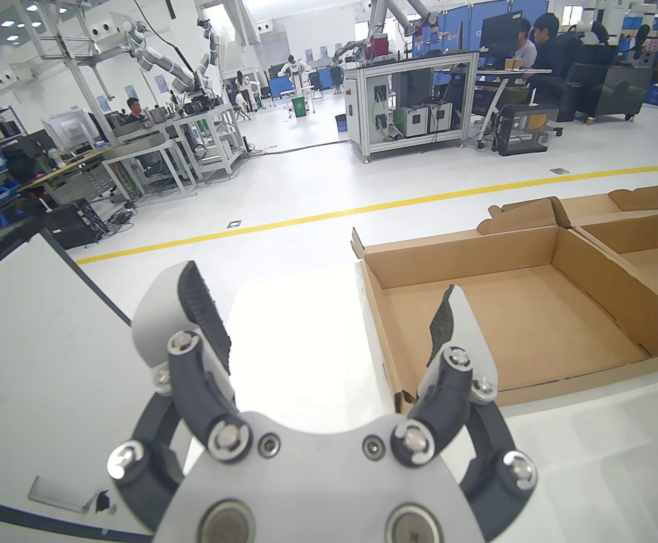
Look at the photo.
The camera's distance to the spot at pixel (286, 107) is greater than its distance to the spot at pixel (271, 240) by 4.15 metres.
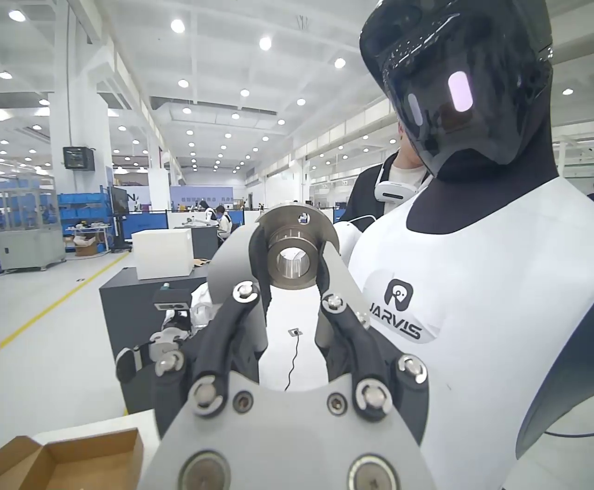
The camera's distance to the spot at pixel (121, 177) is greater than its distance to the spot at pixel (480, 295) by 6.53 metres.
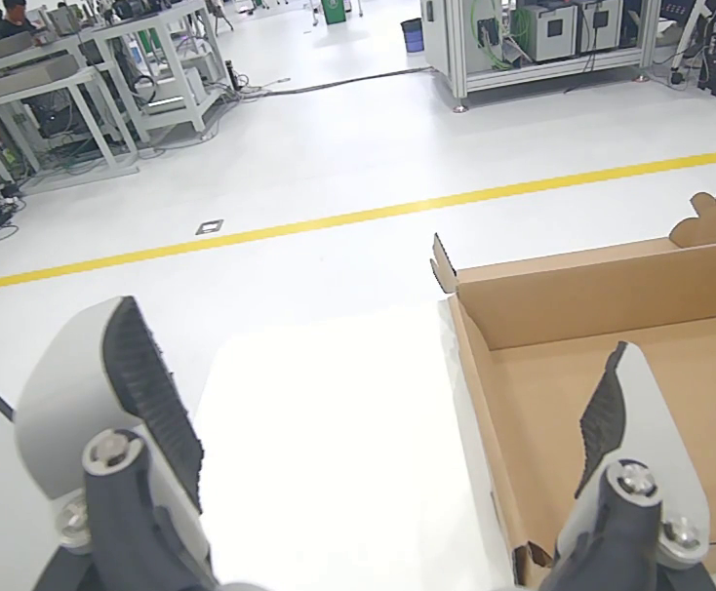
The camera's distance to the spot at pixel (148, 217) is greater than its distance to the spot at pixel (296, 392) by 2.18 metres.
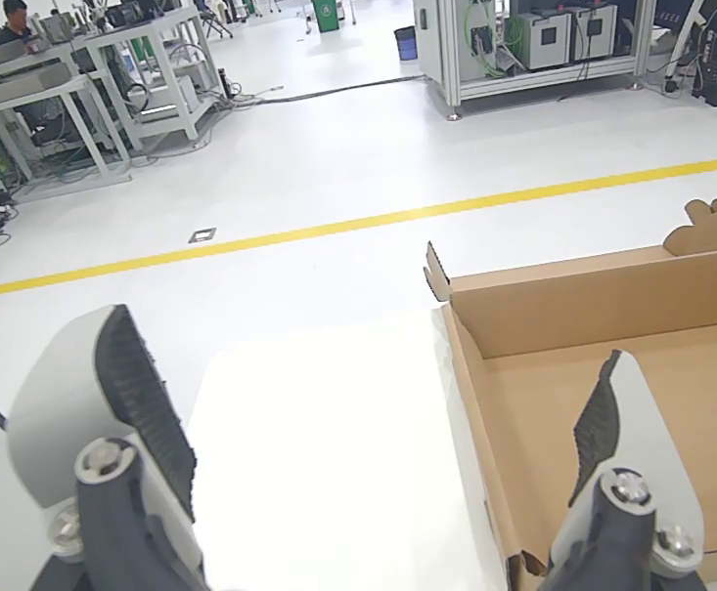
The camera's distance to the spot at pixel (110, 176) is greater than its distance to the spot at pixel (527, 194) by 1.24 metres.
